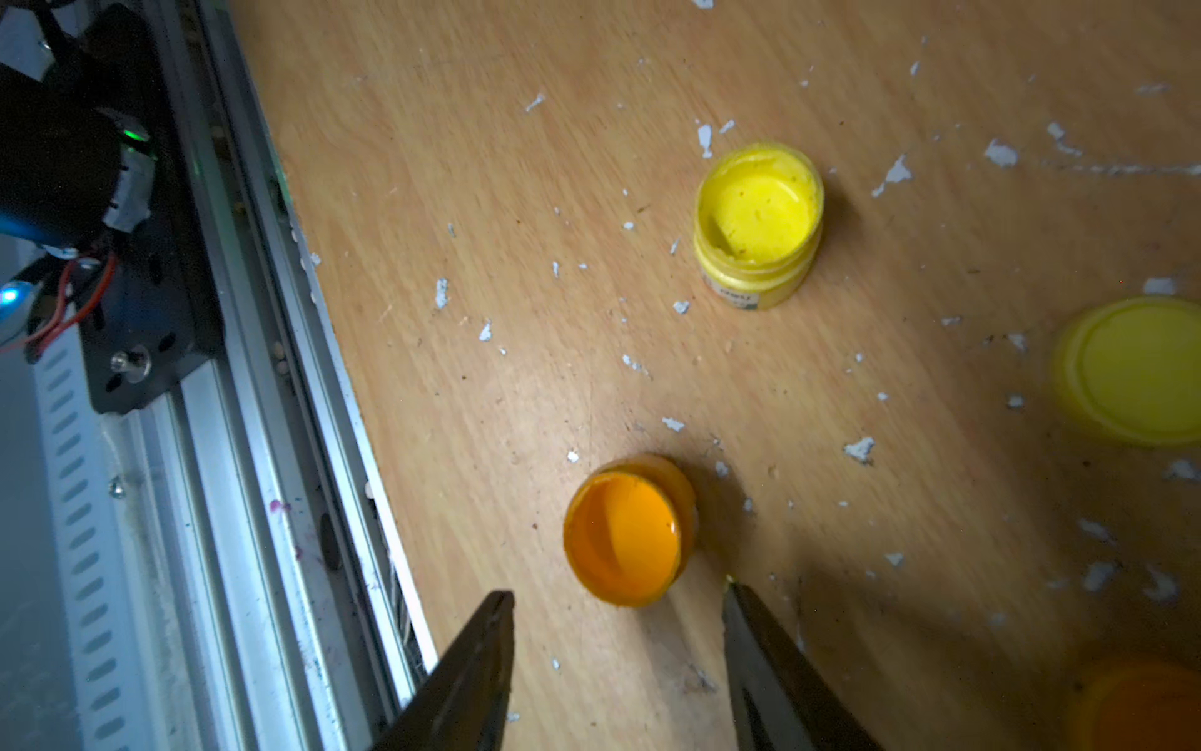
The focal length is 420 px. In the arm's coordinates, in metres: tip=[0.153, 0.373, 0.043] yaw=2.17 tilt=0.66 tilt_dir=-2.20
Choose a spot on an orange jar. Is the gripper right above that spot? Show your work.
Orange jar: pixel (625, 531)
Spot straight below the gripper: (617, 600)
Gap right in the image: about 0.002 m
Gap up in the image: about 0.015 m
Image right, in the arm's axes = (cos(yaw), sin(yaw)) = (cos(2.17), sin(2.17)) = (-0.564, 0.826)
Image up, in the arm's axes = (-sin(yaw), cos(yaw)) = (-0.826, -0.564)
Move = gap right * image right + gap up * image up = 0.002 * (-0.564, 0.826) + 0.015 * (-0.826, -0.564) = (-0.014, -0.007) m
Target = tip + move = (0.153, 0.373) + (-0.014, -0.007) = (0.139, 0.366) m
Distance to move = sqrt((-0.014)^2 + (-0.007)^2) = 0.016 m
Lined up (within 0.02 m)? 0.016 < 0.02, so yes
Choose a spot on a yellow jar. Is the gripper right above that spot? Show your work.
Yellow jar: pixel (757, 225)
Spot straight below the gripper: (617, 600)
Gap right in the image: about 0.036 m
Gap up in the image: about 0.085 m
Image right, in the arm's axes = (cos(yaw), sin(yaw)) = (cos(2.17), sin(2.17)) = (-0.564, 0.826)
Image up, in the arm's axes = (-sin(yaw), cos(yaw)) = (-0.826, -0.564)
Move = gap right * image right + gap up * image up = 0.036 * (-0.564, 0.826) + 0.085 * (-0.826, -0.564) = (-0.091, -0.018) m
Target = tip + move = (0.153, 0.373) + (-0.091, -0.018) = (0.062, 0.355) m
Distance to move = sqrt((-0.091)^2 + (-0.018)^2) = 0.093 m
Lined up (within 0.02 m)? 0.093 >= 0.02, so no
